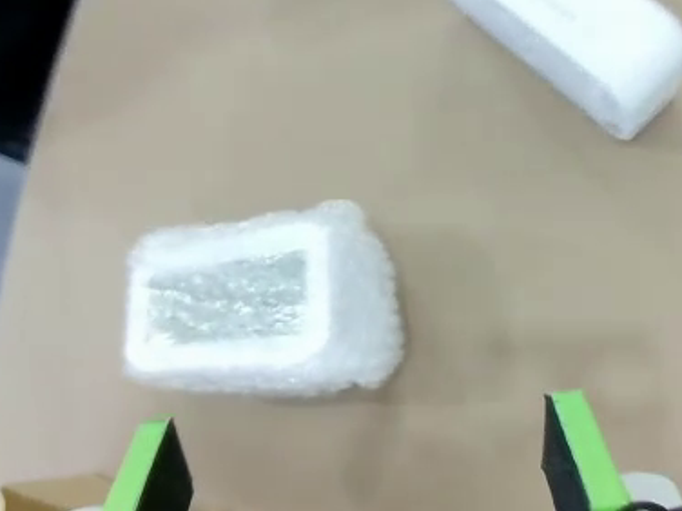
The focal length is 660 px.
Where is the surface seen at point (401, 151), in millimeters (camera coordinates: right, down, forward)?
(35, -60, 373)

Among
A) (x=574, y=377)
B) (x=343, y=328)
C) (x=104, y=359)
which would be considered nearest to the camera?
(x=343, y=328)

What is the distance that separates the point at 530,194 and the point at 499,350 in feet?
0.28

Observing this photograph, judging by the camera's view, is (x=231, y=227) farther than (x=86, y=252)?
No

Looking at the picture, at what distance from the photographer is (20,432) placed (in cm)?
45.0

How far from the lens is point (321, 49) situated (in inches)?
15.89

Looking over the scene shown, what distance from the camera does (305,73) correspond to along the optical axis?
15.95 inches

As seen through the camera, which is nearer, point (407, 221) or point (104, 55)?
point (407, 221)

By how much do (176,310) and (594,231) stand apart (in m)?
0.22

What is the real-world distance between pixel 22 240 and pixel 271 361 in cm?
28.6

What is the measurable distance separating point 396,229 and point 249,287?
9.3 centimetres

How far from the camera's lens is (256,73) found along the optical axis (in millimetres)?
419

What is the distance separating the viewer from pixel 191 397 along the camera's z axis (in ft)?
1.31

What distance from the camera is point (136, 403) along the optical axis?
412 millimetres

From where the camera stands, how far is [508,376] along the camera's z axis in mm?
331

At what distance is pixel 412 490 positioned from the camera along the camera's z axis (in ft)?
1.11

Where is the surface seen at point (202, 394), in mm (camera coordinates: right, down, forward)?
(-86, 86, 396)

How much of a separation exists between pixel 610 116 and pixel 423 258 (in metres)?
0.12

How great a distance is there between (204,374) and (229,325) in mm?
29

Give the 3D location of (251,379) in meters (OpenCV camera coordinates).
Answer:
(-0.044, 0.060, 0.315)

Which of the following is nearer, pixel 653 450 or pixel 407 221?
pixel 653 450

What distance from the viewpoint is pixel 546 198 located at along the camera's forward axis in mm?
339

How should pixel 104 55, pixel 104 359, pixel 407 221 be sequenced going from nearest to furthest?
pixel 407 221 < pixel 104 359 < pixel 104 55
